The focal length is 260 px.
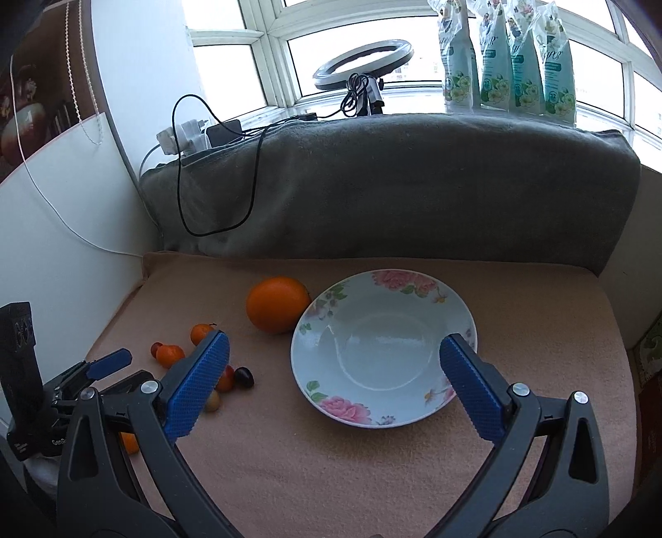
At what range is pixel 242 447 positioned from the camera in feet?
0.614

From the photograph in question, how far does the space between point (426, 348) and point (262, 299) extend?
7.11 inches

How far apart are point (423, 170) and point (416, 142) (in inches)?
1.16

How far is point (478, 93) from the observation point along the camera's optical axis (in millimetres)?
295

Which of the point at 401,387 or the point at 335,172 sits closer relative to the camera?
the point at 401,387

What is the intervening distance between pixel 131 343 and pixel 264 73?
1035mm

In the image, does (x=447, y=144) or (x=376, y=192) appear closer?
(x=447, y=144)

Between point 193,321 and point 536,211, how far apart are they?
0.479m

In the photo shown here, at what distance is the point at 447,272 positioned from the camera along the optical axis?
29.3cm

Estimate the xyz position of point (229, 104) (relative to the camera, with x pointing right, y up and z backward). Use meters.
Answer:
(-0.363, 0.550, -0.719)

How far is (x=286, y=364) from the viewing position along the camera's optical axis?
259mm

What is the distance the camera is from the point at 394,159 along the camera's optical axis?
0.236 m

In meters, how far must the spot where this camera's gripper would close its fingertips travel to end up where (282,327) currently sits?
0.161

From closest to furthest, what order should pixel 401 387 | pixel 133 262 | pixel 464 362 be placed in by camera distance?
pixel 464 362 < pixel 401 387 < pixel 133 262

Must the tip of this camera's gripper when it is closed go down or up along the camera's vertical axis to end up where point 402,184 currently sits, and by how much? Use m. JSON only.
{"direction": "up", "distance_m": 0.117}

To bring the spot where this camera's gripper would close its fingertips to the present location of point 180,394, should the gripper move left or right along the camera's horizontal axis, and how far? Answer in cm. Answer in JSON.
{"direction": "left", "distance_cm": 5.1}

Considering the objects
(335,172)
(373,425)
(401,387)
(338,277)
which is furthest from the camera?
(338,277)

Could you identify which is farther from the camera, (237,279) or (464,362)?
(237,279)

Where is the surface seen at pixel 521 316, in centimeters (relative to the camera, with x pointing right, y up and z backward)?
(21.0, -6.2, -22.2)

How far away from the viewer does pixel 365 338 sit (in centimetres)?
26.0

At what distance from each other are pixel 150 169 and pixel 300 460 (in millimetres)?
541

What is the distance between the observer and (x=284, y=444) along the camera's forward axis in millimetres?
187

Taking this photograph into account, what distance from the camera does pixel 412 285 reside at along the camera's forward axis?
0.275m

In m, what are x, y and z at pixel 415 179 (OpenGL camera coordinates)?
(0.086, 0.084, -0.244)

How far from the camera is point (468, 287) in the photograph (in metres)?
0.271

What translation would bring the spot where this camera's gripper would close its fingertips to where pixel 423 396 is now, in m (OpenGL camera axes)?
(0.075, -0.077, -0.054)

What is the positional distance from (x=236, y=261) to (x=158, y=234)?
259mm
